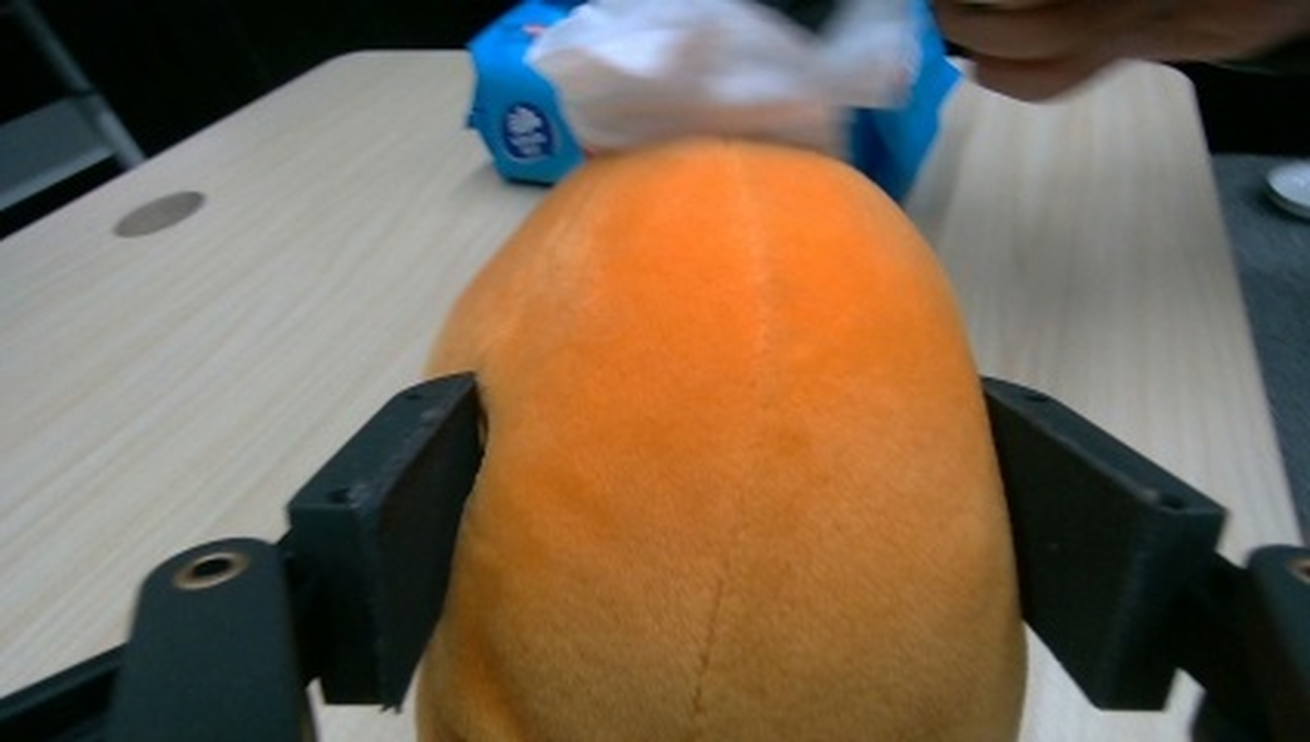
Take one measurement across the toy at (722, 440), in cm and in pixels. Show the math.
Real span ≈ 6.2 cm
Opposite edges: (483, 440), (990, 440)
Apparent span = 990 − 483 = 507 px
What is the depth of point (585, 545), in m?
0.068
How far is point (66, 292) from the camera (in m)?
0.335
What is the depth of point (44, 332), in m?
0.309
